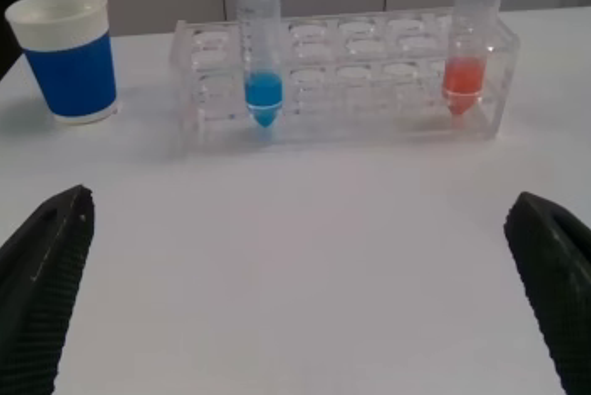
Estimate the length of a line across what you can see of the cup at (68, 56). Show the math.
True size ≈ 6.4 cm
Edge pixels: (28, 60), (112, 52)
Size in pixels = √((112 − 28)² + (60 − 52)²) = 84 px
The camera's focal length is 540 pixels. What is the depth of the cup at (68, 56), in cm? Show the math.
Depth = focal length × true size ÷ size in pixels = 540 × 6.4 ÷ 84 = 41.1 cm
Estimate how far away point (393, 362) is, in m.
0.267
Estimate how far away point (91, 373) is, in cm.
27.4
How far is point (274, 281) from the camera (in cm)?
31.3
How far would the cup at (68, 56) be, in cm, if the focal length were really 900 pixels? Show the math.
Depth = focal length × true size ÷ size in pixels = 900 × 6.4 ÷ 84 = 68.6 cm
